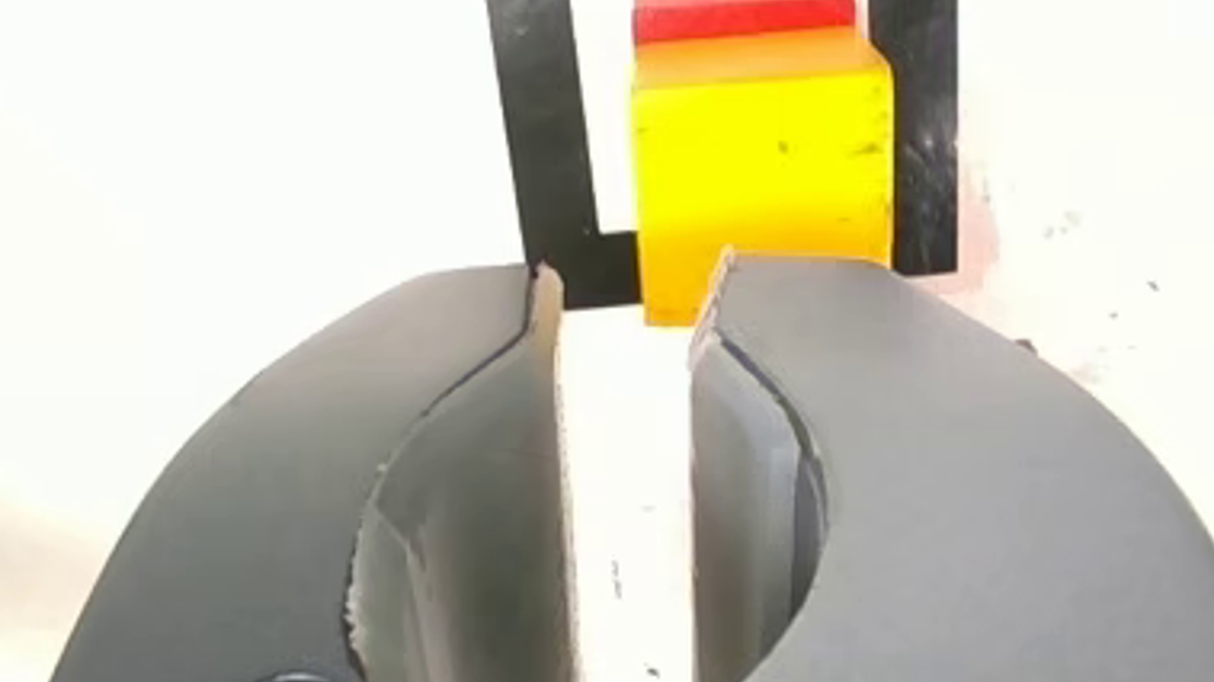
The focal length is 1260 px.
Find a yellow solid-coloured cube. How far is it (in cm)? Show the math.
Position in the image: (763, 132)
Endpoints: (640, 185), (892, 166)
Apparent size = √((892 - 640)² + (185 - 166)²) = 253 px
Actual size ≈ 3.9 cm
Depth = focal length × actual size / apparent size = 1260 × 3.9 / 253 = 19.4 cm
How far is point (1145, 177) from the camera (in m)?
0.270
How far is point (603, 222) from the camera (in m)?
0.284
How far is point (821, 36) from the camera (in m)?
0.216
